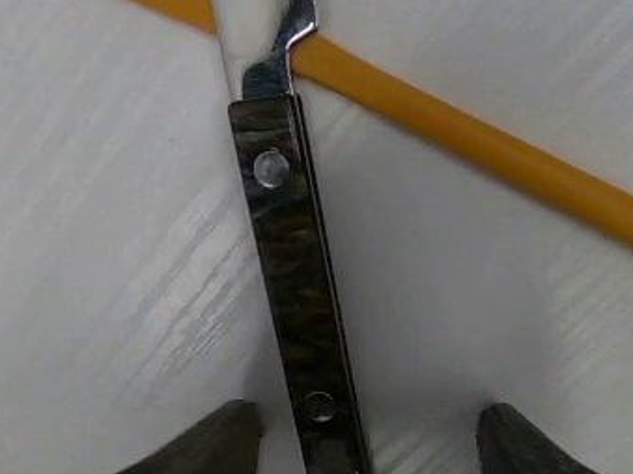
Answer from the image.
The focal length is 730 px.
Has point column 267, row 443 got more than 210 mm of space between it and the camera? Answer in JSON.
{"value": false}
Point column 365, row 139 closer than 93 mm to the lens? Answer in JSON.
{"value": false}
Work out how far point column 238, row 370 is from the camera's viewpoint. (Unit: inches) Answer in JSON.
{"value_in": 5.8}
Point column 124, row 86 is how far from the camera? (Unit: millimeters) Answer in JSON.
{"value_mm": 136}
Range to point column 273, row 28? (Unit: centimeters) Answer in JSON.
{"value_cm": 13.0}
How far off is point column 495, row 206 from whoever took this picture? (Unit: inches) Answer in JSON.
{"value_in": 5.2}
